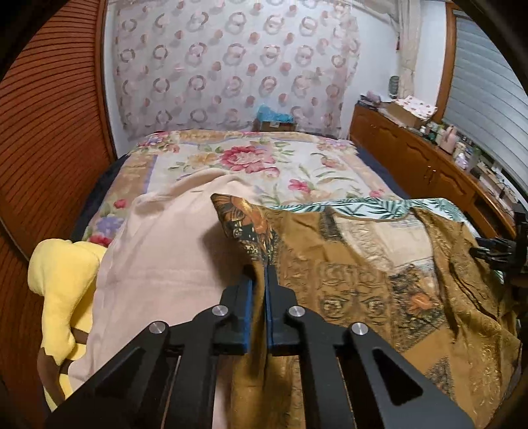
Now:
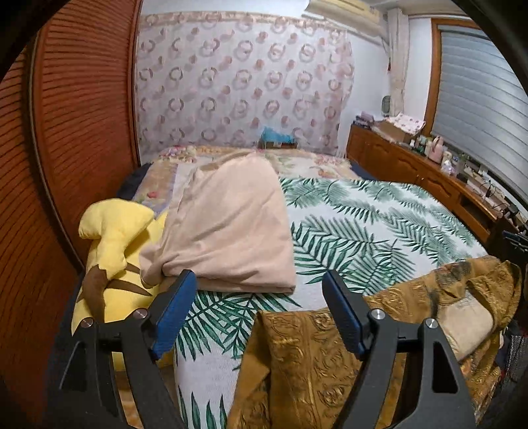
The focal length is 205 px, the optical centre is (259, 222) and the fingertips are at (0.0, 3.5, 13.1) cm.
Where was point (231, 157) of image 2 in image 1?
[187, 188]
